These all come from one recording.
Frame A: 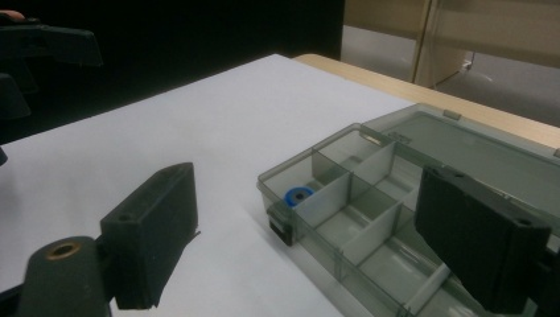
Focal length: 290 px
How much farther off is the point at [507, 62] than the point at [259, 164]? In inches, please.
63.5

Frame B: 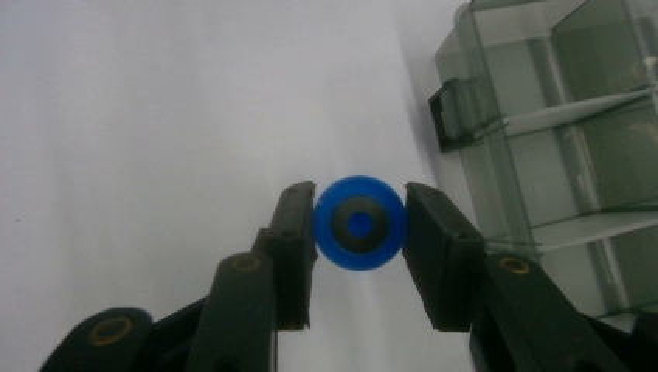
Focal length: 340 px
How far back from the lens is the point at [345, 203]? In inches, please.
3.4

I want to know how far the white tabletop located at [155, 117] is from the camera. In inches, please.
6.1

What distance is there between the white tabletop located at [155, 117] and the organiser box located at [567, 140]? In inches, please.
7.9

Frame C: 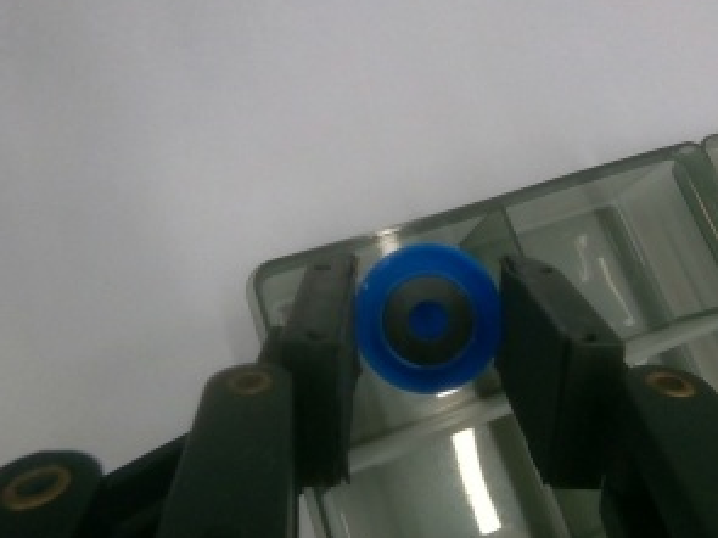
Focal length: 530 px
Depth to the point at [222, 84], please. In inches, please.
7.1

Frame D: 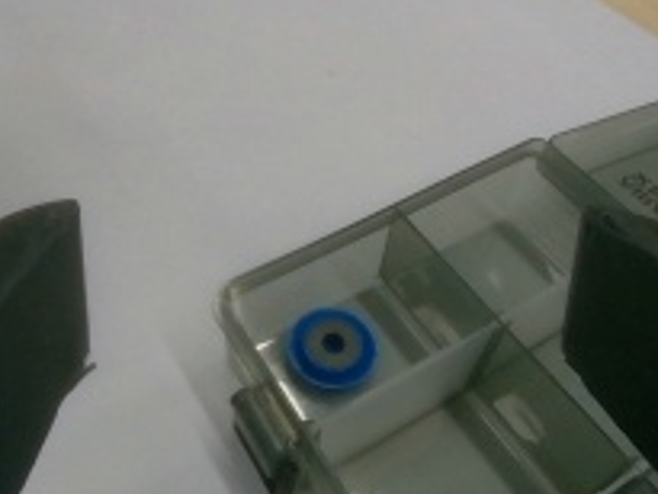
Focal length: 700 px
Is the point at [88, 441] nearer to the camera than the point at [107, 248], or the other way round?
point at [88, 441]

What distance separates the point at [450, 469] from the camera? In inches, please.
8.6

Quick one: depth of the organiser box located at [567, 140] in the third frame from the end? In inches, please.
6.6

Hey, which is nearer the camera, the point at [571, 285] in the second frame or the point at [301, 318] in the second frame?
point at [301, 318] in the second frame

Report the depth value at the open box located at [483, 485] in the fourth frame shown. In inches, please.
8.5

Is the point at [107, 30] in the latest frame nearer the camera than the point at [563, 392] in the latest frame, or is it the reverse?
point at [563, 392] in the latest frame

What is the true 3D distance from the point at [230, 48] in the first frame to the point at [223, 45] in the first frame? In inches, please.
1.0

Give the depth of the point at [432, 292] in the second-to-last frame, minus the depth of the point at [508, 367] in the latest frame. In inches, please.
-4.8

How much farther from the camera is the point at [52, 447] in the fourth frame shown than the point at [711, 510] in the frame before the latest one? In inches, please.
6.4

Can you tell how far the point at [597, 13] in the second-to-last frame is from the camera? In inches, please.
8.2

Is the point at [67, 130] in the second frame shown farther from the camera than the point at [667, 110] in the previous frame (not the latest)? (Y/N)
N

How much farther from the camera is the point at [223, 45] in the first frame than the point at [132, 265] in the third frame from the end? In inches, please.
25.9

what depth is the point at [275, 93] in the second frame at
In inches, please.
6.3

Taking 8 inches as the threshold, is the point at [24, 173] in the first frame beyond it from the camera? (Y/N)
Y

